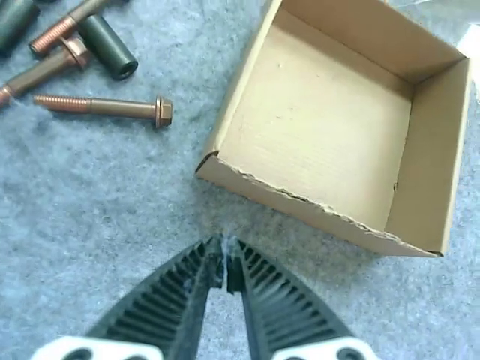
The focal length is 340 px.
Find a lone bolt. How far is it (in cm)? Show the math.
Pixel: (106, 106)
Opposite edges: (48, 110), (171, 112)
Size in the image = sqrt((171 - 48)**2 + (112 - 110)**2) = 123 px
Real size ~ 6.8 cm
Distance from the camera = focal length * real size / size in the image = 340 * 6.8 / 123 = 18.8 cm
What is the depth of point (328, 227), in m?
0.218
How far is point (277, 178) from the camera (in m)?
0.231
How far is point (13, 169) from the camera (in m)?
0.183
